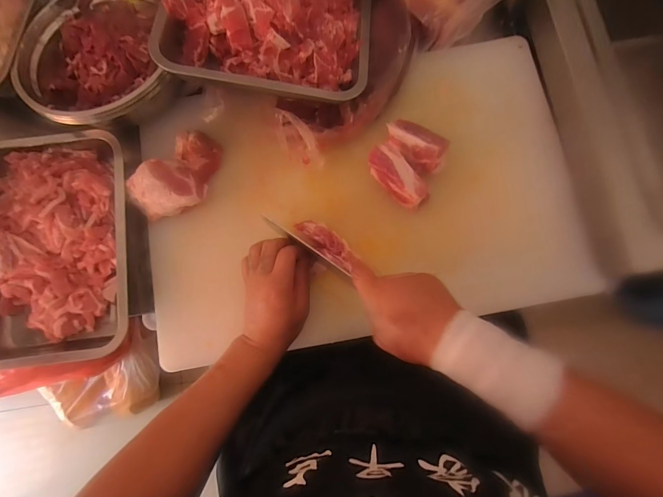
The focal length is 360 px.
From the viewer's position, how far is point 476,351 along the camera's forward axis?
303 mm

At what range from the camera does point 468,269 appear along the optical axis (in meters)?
0.496

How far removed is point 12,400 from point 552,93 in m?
1.864

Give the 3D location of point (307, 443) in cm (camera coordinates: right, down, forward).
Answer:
(-2.1, 17.1, 31.2)

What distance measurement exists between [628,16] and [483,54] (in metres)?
0.759

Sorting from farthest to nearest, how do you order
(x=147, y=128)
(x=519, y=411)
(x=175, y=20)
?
(x=147, y=128)
(x=175, y=20)
(x=519, y=411)

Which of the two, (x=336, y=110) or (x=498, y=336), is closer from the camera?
(x=498, y=336)

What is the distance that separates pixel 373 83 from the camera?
489mm

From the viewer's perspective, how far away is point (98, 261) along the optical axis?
1.604 ft

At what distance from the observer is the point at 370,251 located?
49.7 cm

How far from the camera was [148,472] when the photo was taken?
30.1 centimetres

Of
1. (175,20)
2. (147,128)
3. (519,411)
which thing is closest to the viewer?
(519,411)

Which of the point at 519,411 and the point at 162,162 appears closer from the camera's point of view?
the point at 519,411

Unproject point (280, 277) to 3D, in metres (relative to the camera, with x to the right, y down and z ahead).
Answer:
(-0.060, 0.035, 0.418)

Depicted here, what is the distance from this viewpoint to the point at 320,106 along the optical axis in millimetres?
504

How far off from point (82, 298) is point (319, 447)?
38.1 centimetres

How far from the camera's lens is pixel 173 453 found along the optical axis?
319 mm

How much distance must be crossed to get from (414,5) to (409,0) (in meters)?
0.010

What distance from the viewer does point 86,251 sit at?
0.483 meters

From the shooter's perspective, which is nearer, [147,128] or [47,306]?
[47,306]

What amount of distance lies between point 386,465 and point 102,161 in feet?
1.786

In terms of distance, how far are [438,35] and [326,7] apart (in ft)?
0.556

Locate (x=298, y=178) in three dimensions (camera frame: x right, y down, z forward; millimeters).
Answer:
(-48, -100, 505)
